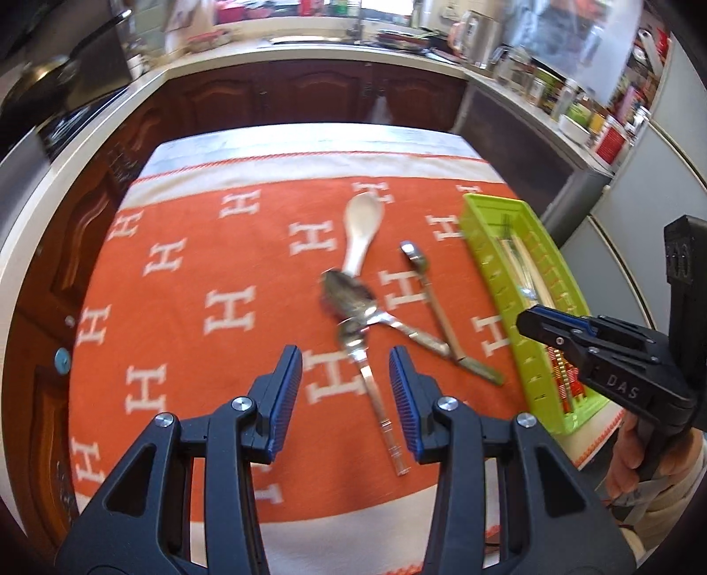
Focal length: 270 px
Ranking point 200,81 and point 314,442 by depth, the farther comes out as point 200,81.
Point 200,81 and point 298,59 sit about 330 millimeters from each other.
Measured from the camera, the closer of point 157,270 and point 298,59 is point 157,270.
